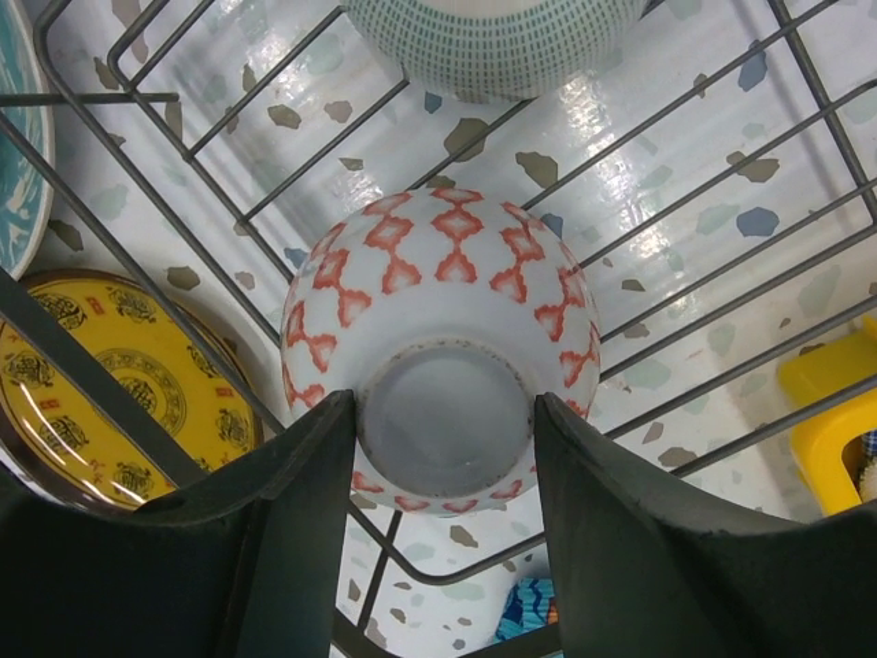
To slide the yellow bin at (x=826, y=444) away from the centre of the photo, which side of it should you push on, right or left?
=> left
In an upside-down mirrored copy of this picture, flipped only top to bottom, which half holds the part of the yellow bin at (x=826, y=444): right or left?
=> right
